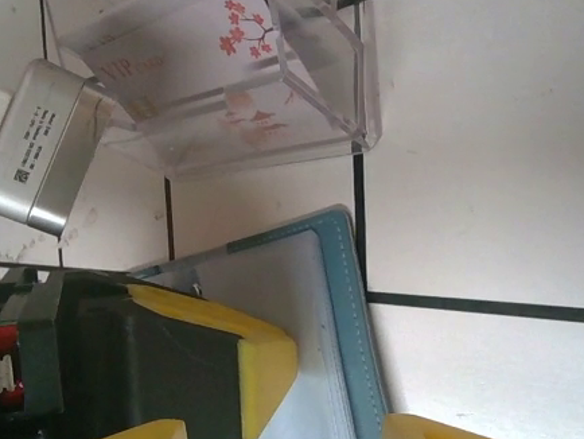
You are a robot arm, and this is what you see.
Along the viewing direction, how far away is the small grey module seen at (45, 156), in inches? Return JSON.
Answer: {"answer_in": 5.2}
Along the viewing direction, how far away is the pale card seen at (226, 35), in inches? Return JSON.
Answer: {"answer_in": 6.4}
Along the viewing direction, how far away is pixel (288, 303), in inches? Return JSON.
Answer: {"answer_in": 8.0}
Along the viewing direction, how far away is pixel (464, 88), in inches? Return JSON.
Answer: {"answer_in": 6.3}
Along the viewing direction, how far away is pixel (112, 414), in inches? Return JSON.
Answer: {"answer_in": 5.7}
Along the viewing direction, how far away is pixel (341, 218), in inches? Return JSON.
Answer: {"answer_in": 7.3}
